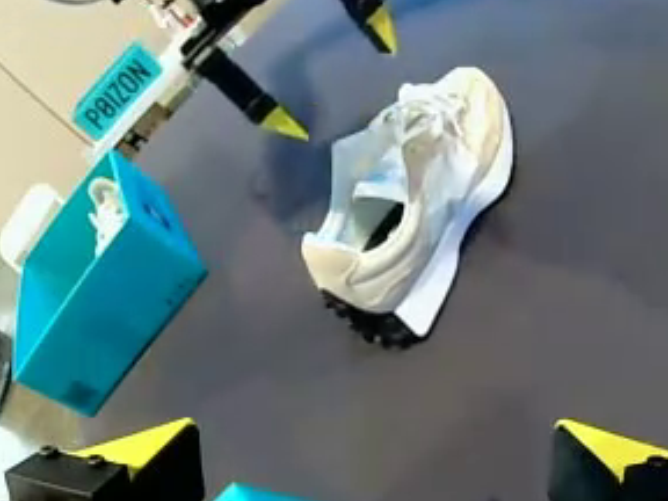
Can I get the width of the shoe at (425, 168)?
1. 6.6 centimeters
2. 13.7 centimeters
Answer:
2
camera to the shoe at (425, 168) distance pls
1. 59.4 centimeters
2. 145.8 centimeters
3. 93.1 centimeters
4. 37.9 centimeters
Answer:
4
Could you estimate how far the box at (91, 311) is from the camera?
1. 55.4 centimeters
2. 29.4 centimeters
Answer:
1
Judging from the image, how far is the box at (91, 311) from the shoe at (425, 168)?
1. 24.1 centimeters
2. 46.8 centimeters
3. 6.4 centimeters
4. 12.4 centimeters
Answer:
2
